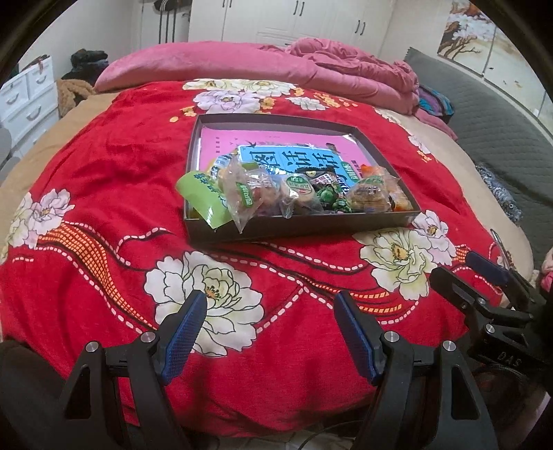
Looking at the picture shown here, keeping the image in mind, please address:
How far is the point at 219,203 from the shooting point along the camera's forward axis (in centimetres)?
17.8

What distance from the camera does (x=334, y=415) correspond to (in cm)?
12.6

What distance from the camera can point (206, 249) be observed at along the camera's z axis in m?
0.198

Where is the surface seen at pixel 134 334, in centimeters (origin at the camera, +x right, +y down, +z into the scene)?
(-11.0, 7.7, 13.1)

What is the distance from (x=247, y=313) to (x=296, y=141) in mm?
289

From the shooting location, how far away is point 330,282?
0.199 meters

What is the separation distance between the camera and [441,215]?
296 mm

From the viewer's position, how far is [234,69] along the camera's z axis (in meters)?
0.499

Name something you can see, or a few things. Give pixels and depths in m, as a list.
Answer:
- red blanket (104, 173): 0.223 m
- shallow dark box (297, 228): 0.213 m
- green packet (204, 197): 0.180 m
- dark green pea bag (332, 199): 0.217 m

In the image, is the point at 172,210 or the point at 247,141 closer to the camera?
the point at 172,210

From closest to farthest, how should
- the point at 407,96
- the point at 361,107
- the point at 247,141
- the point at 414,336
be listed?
the point at 414,336
the point at 247,141
the point at 361,107
the point at 407,96

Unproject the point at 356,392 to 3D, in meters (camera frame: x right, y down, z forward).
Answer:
(0.075, 0.137, 0.141)

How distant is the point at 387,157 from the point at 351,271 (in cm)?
29.3

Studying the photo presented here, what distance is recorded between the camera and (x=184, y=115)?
33.6cm

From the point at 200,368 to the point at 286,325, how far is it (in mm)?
78

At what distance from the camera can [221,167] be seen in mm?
229

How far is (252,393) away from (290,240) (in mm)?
149

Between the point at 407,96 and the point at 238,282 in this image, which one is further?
the point at 407,96
